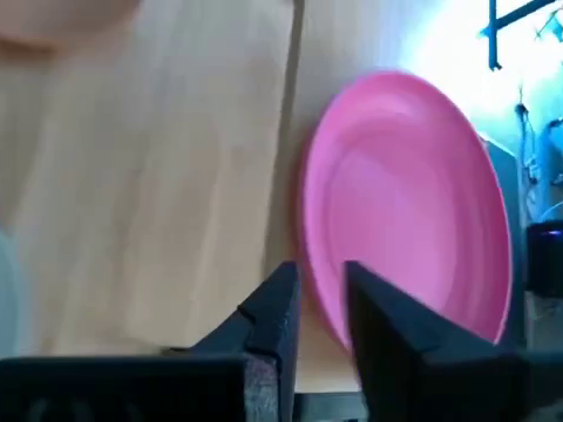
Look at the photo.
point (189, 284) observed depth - 31.7 cm.
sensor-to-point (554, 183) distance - 260.9 cm.
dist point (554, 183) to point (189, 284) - 304.5 cm.
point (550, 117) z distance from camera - 264.4 cm.
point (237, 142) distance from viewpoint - 36.7 cm.
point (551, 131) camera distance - 268.2 cm.
